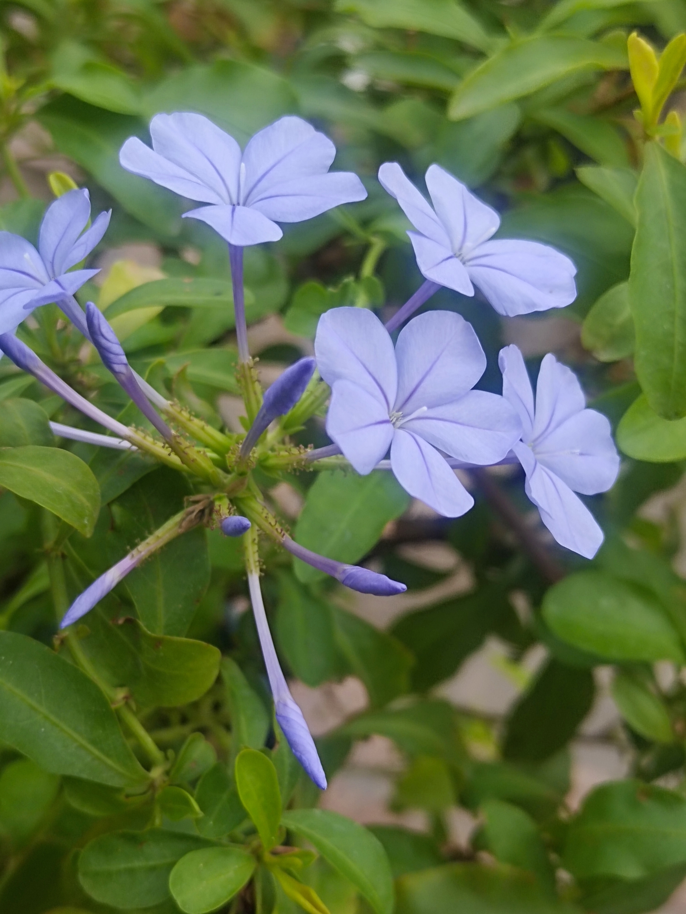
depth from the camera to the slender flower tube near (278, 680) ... 14.8 centimeters
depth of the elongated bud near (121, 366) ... 14.3 centimeters
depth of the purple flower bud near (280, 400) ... 13.7 centimeters
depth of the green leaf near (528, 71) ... 18.6 centimeters
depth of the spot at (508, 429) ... 13.8 centimeters
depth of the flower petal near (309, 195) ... 14.7 centimeters
